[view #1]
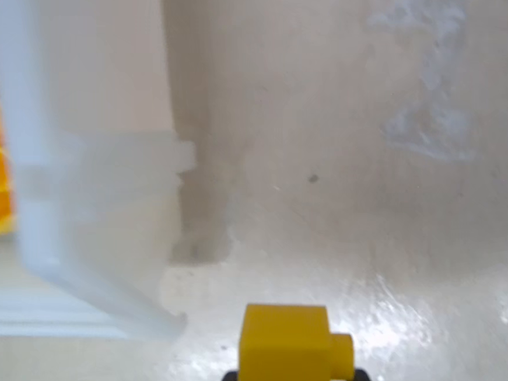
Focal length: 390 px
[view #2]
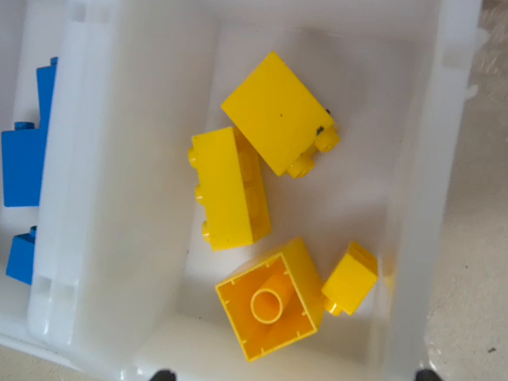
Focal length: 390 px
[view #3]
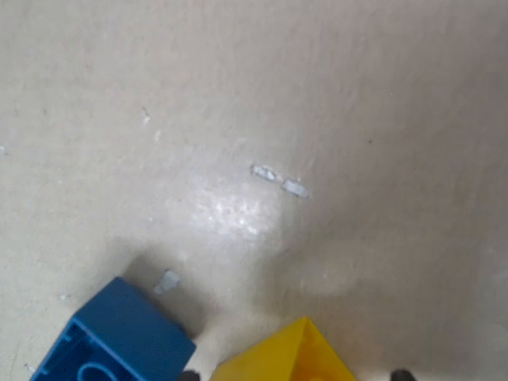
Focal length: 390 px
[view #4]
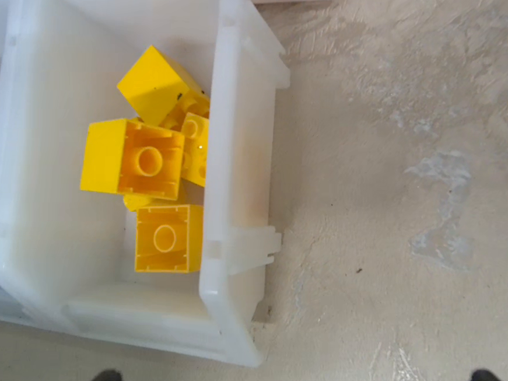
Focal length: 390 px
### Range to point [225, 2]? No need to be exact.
16 cm

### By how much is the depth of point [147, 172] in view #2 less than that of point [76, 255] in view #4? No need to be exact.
7 cm

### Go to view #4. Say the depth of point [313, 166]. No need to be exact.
23 cm

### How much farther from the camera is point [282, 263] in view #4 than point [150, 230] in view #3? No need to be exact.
11 cm

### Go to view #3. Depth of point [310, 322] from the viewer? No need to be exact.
11 cm

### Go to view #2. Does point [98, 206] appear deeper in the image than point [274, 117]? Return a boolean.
False

